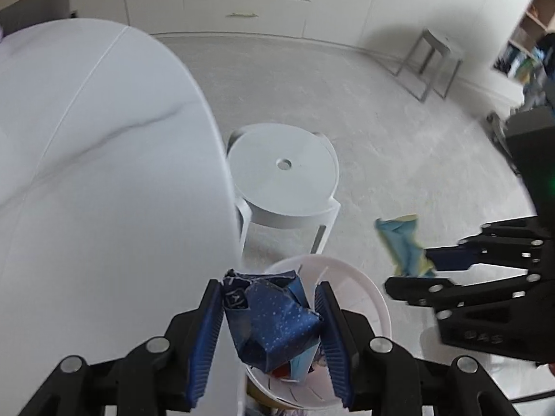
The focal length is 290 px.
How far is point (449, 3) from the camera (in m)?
1.224
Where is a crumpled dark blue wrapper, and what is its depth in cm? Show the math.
Pixel: (268, 321)
Endpoints: (229, 325), (321, 326)
Size in the image = sqrt((321 - 229)**2 + (326 - 325)**2) = 92 px
True size ~ 3.4 cm
Distance = focal length * true size / size in the image = 290 * 3.4 / 92 = 10.7 cm
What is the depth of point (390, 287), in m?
0.199
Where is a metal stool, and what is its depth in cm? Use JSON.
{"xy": [442, 44], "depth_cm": 121.6}
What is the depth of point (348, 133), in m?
1.338
